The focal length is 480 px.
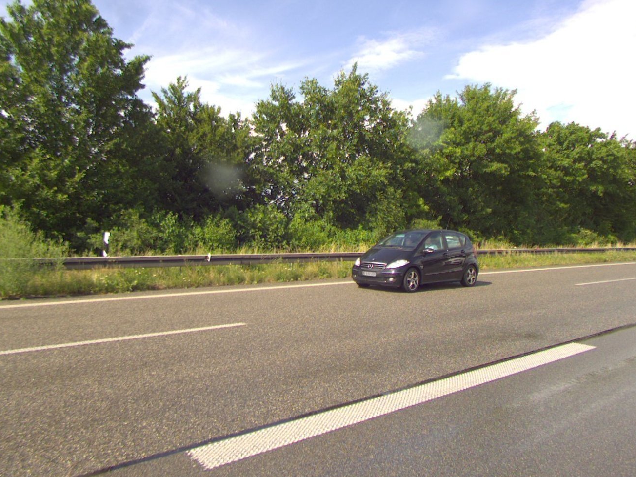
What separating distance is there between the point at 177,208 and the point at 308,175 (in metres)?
9.09

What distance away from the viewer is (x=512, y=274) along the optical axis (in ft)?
57.4

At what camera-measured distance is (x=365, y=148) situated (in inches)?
976

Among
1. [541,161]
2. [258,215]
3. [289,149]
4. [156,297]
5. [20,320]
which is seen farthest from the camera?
[541,161]

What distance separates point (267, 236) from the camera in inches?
718

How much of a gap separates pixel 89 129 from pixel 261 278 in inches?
332

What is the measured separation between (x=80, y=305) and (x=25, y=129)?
7.87 metres

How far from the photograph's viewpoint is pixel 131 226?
14729 mm

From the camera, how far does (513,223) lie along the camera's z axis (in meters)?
35.3

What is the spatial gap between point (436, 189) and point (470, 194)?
2.01 meters

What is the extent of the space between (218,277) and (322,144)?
36.6 feet

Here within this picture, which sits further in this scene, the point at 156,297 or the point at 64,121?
the point at 64,121

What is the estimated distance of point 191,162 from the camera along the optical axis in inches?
762

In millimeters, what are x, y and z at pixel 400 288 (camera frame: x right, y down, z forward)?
(2102, 1218, 12687)

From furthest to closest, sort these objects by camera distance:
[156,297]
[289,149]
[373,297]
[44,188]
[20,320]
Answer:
[289,149] → [44,188] → [373,297] → [156,297] → [20,320]

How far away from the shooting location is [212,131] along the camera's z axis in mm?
20019

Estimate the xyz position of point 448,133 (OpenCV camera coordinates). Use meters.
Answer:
(6.68, -5.21, 25.61)

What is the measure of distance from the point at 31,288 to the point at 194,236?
6.88 metres

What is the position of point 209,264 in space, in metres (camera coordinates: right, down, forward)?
(-3.09, 0.69, 13.55)

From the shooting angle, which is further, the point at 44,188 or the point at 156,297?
the point at 44,188

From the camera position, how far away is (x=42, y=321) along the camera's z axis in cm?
711

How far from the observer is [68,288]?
1068 cm

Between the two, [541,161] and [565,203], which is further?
[565,203]
